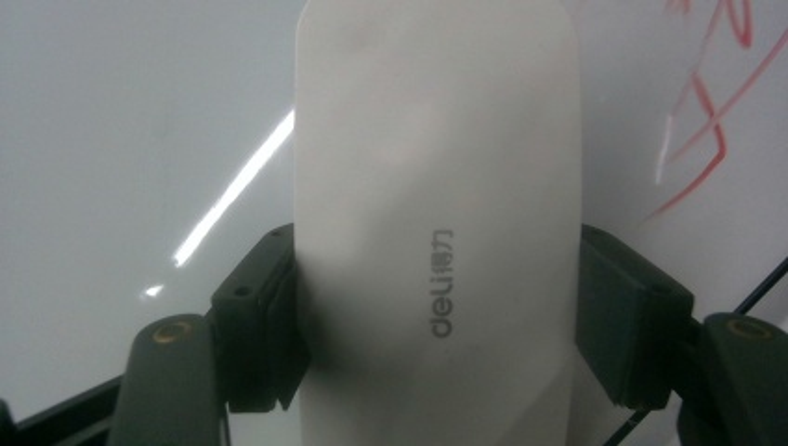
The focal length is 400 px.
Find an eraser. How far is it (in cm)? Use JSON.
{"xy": [437, 212], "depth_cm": 8.1}
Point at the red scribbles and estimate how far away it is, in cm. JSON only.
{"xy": [722, 149], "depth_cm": 11.8}
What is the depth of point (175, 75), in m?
0.109
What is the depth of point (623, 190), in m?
0.118
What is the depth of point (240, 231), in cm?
11.4
